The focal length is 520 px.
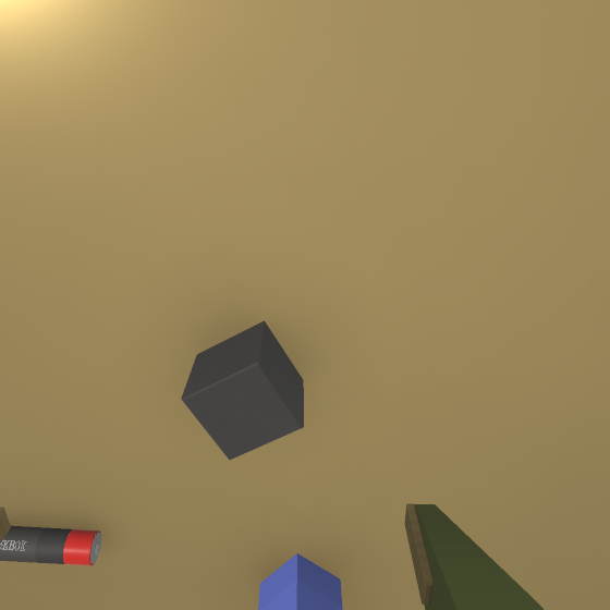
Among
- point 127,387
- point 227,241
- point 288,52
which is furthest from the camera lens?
point 127,387

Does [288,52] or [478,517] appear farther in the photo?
[478,517]

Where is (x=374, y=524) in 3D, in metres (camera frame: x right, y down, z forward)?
(0.032, 0.100, 0.239)

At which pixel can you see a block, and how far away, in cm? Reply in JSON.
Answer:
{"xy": [301, 587], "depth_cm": 23.2}

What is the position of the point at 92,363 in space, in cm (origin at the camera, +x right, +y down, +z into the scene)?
(-8.2, 2.2, 20.1)

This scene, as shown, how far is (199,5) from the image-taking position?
150mm

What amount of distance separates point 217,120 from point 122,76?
30 millimetres

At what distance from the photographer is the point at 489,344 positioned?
198 mm

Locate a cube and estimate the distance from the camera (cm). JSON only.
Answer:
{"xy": [245, 391], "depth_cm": 17.1}

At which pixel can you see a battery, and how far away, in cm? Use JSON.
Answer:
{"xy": [50, 546], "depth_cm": 22.7}

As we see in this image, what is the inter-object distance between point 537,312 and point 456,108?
0.080 m

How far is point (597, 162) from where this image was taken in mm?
169

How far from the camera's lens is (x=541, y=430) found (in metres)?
0.216

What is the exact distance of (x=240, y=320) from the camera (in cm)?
19.3

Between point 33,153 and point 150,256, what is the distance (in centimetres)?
4.8

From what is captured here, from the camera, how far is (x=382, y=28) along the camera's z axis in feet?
0.500

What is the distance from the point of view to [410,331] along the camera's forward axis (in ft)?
0.642

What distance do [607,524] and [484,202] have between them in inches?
6.65

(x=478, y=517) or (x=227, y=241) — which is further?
(x=478, y=517)

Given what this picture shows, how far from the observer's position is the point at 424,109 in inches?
6.38
